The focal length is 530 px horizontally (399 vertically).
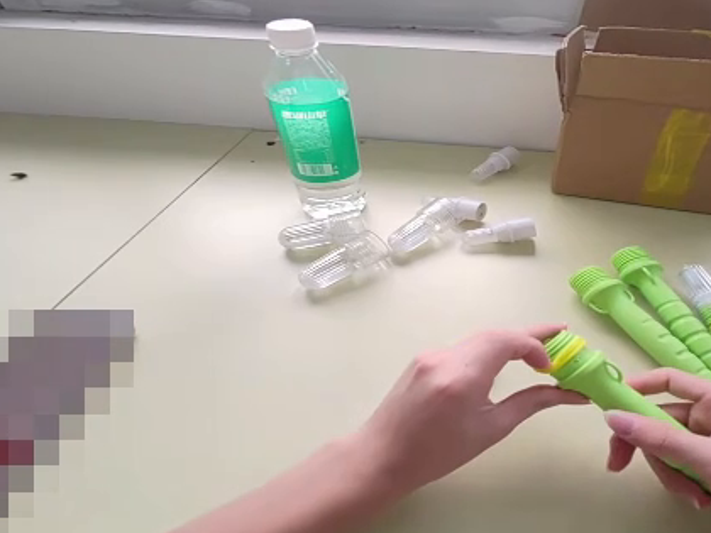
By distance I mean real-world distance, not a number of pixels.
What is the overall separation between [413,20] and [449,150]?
0.200 meters

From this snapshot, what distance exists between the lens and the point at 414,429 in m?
0.272

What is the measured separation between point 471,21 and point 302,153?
30.2 centimetres

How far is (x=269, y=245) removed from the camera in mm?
508

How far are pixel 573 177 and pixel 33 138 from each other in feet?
2.117

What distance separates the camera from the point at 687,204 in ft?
1.487

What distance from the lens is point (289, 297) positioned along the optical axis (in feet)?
1.513

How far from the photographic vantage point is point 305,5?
56.9 cm

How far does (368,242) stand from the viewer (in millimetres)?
459

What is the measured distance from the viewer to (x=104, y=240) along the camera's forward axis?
0.537 m

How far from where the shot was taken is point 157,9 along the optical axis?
2.049 feet

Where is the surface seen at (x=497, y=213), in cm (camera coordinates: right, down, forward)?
(13.9, -6.9, 49.9)

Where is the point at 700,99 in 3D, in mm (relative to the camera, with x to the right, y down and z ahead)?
(284, -183, 373)

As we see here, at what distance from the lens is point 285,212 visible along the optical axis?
1.787 feet

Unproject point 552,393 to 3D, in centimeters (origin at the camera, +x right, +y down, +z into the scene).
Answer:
(10.8, 9.1, 28.6)

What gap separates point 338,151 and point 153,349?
245 millimetres
